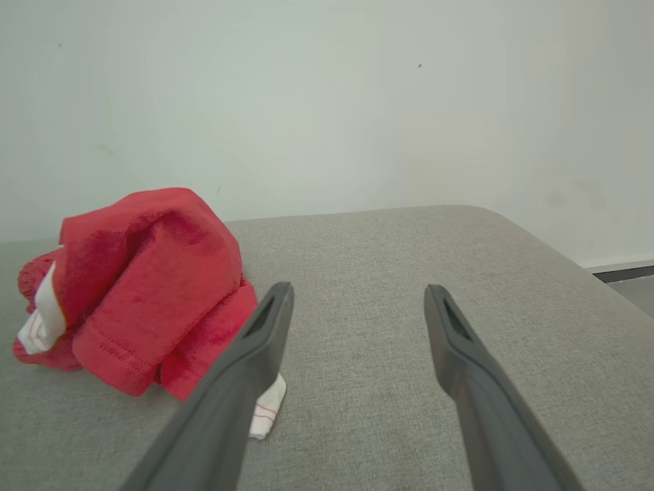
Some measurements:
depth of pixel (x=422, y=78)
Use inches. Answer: Maybe 23.9 in.
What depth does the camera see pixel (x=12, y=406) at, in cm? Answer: Maybe 21.3 cm.
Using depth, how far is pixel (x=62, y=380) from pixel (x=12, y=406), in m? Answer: roughly 0.029 m
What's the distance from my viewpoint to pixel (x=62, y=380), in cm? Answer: Close to 22.8 cm.
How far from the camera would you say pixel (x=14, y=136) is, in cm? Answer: 59.5 cm, roughly.
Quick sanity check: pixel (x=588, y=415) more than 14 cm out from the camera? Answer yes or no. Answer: yes
